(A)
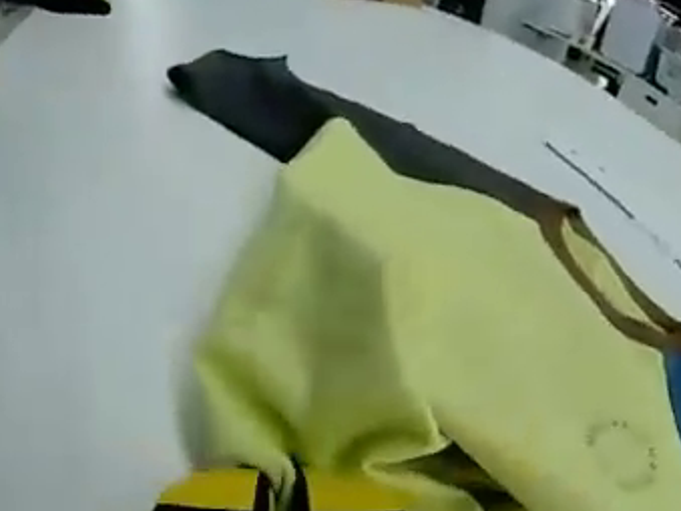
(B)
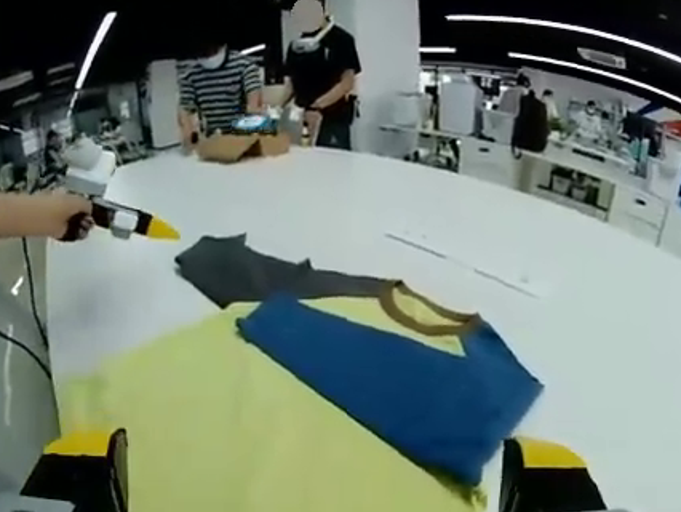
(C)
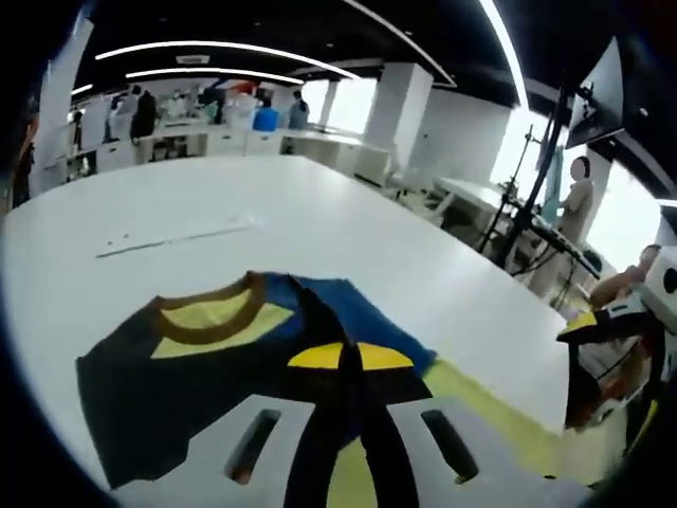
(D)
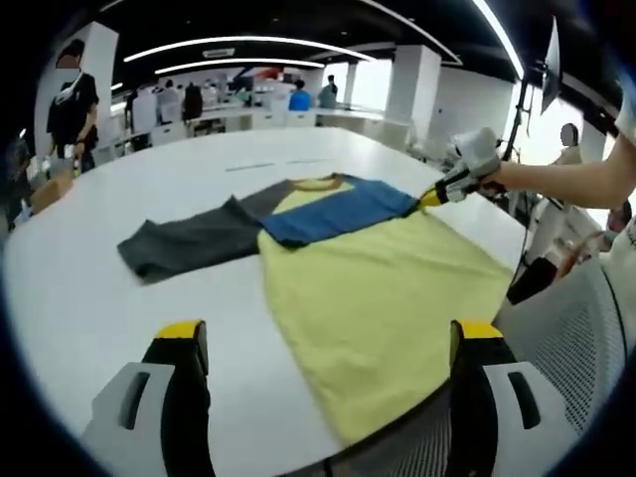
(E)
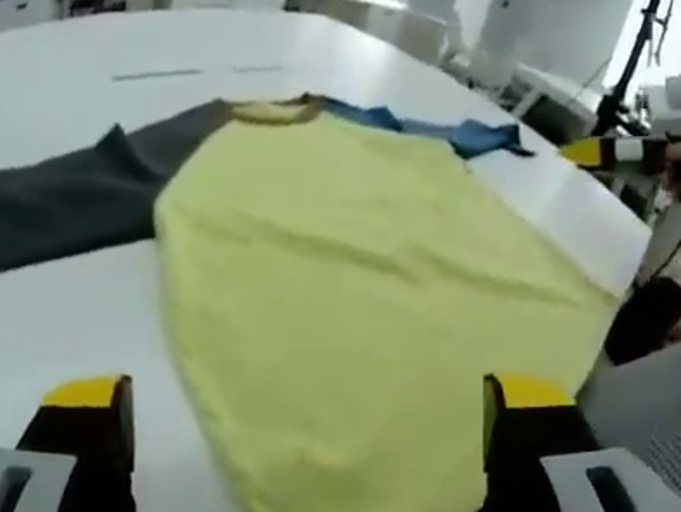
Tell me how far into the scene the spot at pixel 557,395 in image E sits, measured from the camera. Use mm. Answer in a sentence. The spot at pixel 557,395 in image E lies at roughly 96mm from the camera.
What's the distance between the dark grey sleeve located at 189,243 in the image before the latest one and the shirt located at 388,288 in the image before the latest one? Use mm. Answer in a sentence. The segment joining the dark grey sleeve located at 189,243 in the image before the latest one and the shirt located at 388,288 in the image before the latest one has a length of 266mm.
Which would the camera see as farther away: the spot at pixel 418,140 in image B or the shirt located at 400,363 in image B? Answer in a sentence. Between the shirt located at 400,363 in image B and the spot at pixel 418,140 in image B, the one that lies farther from the camera is the spot at pixel 418,140 in image B.
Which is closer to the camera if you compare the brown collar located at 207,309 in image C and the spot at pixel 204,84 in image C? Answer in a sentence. Between the brown collar located at 207,309 in image C and the spot at pixel 204,84 in image C, the one more in the foreground is the brown collar located at 207,309 in image C.
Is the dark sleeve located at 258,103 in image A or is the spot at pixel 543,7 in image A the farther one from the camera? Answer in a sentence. Of the dark sleeve located at 258,103 in image A and the spot at pixel 543,7 in image A, the more remote from the camera is the spot at pixel 543,7 in image A.
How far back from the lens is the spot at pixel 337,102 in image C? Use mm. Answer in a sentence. The distance from the camera to the spot at pixel 337,102 in image C is 4802mm.
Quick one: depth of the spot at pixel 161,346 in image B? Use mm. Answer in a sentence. The spot at pixel 161,346 in image B sits 329mm from the camera.
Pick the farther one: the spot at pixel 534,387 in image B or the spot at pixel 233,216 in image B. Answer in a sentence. Looking at the spot at pixel 534,387 in image B and the spot at pixel 233,216 in image B, the one further back is the spot at pixel 233,216 in image B.
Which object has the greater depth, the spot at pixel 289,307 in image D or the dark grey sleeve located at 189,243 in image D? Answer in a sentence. As for the spot at pixel 289,307 in image D and the dark grey sleeve located at 189,243 in image D, the farther away is the dark grey sleeve located at 189,243 in image D.
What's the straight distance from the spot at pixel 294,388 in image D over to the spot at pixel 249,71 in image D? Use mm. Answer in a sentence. A string stretched from the spot at pixel 294,388 in image D to the spot at pixel 249,71 in image D would measure 6711mm.
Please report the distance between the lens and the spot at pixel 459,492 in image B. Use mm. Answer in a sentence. From the lens, the spot at pixel 459,492 in image B is about 196mm away.
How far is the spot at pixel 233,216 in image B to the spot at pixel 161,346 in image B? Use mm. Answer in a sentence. A string stretched from the spot at pixel 233,216 in image B to the spot at pixel 161,346 in image B would measure 416mm.
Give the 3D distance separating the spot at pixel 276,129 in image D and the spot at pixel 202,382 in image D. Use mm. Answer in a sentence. Taking depth into account, the spot at pixel 276,129 in image D and the spot at pixel 202,382 in image D are 1112mm apart.
